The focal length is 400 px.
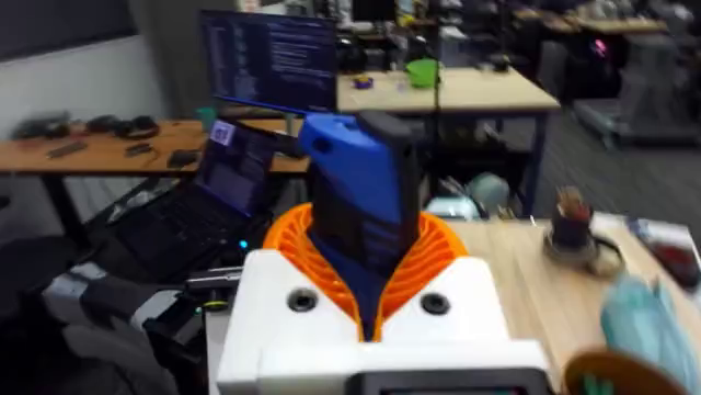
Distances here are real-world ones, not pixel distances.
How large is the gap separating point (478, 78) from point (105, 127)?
231.5 cm

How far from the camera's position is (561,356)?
24.48 inches

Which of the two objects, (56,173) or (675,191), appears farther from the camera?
(675,191)

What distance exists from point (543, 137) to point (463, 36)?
17.413ft

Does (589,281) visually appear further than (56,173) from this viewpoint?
No

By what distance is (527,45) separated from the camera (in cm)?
598.5

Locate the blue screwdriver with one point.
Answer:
(362, 198)

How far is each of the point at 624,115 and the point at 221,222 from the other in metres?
4.173

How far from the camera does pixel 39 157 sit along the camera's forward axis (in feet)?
6.181

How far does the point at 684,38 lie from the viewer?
371.4 centimetres

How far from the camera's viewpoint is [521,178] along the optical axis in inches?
90.92

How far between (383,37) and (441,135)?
11.849 ft

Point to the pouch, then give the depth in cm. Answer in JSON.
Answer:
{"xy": [646, 318], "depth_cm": 58.1}

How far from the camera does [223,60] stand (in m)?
1.731

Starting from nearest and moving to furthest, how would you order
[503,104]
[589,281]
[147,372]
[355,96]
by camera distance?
1. [147,372]
2. [589,281]
3. [503,104]
4. [355,96]

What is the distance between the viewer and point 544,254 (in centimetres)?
84.6

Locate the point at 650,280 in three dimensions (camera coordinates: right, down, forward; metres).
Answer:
(0.572, 0.172, 0.776)

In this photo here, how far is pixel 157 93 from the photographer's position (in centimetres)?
358.4

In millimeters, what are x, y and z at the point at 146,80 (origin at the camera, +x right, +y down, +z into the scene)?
(-1805, -961, 3458)
